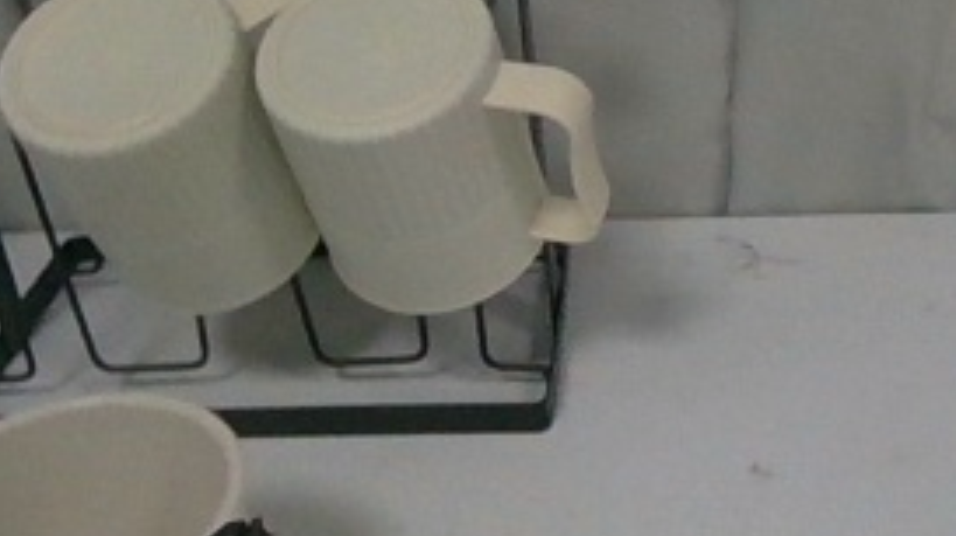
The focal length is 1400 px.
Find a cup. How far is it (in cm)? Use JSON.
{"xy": [393, 92], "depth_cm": 41.7}
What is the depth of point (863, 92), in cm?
59.4
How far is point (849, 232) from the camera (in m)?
0.63
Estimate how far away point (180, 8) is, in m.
0.44
